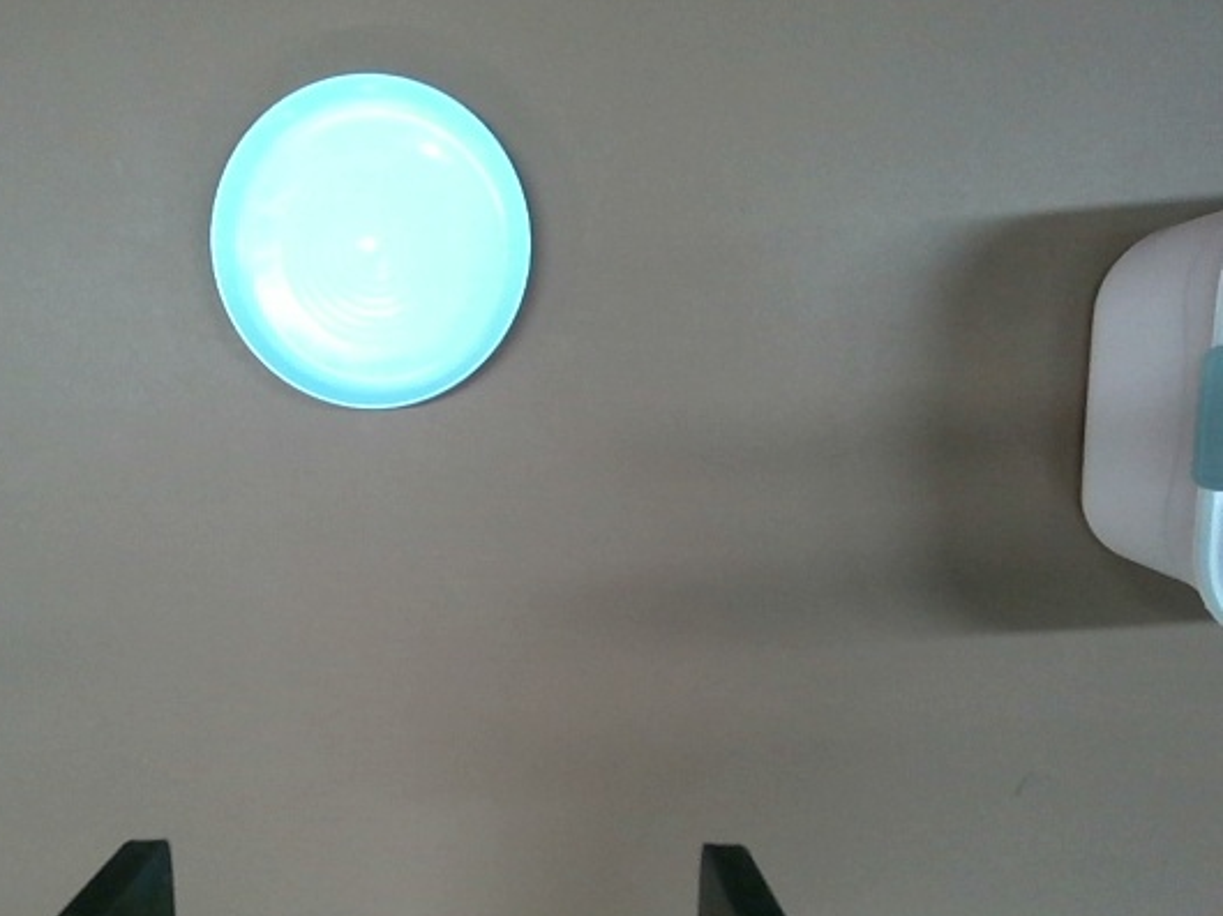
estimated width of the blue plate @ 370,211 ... 18.6cm
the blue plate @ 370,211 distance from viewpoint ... 52.4cm
